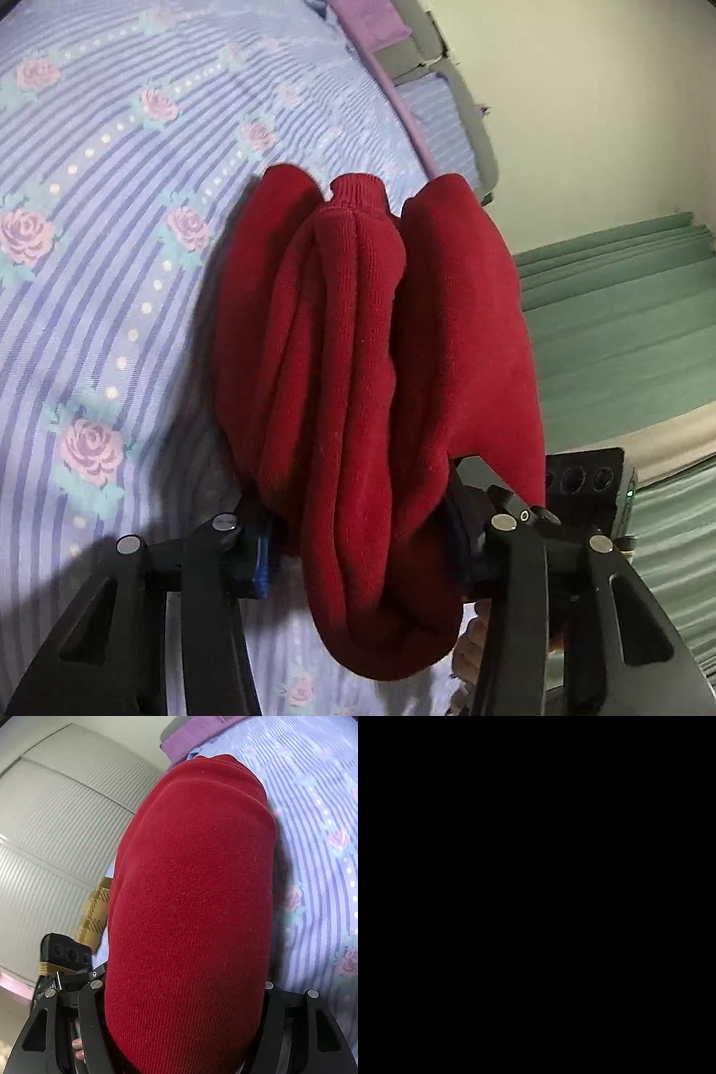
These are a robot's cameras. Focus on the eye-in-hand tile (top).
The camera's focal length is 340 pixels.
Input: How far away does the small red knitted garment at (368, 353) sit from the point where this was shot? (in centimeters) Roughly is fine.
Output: approx. 8cm
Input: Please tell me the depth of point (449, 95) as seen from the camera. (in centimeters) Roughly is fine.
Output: approx. 124cm
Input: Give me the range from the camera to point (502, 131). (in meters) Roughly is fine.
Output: approx. 1.58m
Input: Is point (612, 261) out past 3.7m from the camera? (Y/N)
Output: N
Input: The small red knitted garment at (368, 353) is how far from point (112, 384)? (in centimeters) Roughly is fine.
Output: approx. 8cm
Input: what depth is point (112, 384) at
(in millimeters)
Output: approx. 83mm
